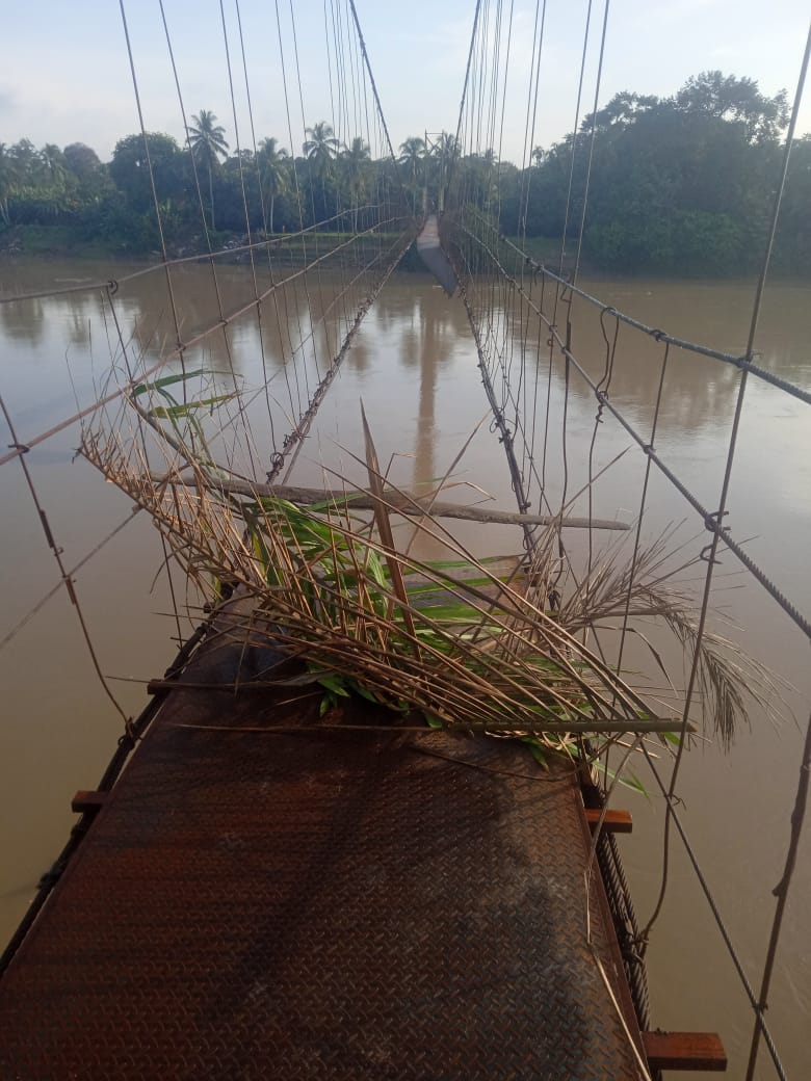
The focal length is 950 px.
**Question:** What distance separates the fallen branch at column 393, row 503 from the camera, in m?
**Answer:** The fallen branch at column 393, row 503 sits about 2.799 m away.

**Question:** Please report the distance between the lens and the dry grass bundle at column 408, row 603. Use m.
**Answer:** 2.413 m.

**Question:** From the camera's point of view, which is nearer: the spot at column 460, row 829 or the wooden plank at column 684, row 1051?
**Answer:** The wooden plank at column 684, row 1051 is nearer.

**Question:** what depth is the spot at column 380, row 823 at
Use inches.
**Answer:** 87.1 in or so.

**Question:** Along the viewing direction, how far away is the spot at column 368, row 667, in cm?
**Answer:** Estimated at 245.2 cm.

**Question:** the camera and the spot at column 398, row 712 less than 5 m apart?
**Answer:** yes

